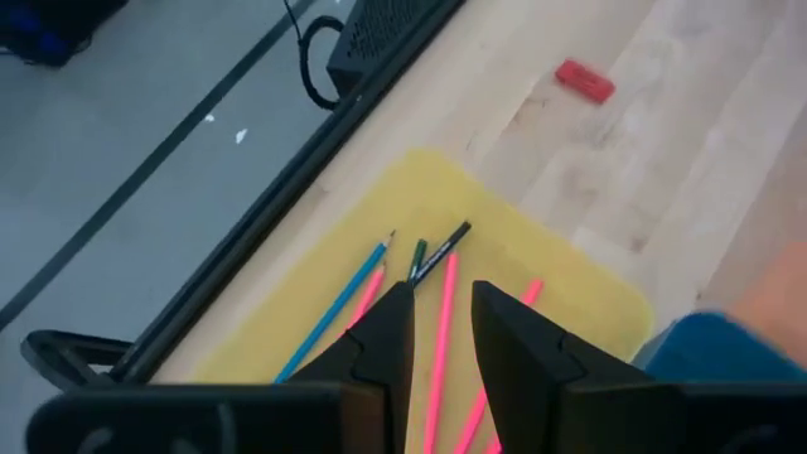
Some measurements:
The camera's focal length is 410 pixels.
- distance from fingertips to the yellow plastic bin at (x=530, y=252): 0.219 m
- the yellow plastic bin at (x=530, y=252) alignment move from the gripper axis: 0.084 m right, 0.067 m down
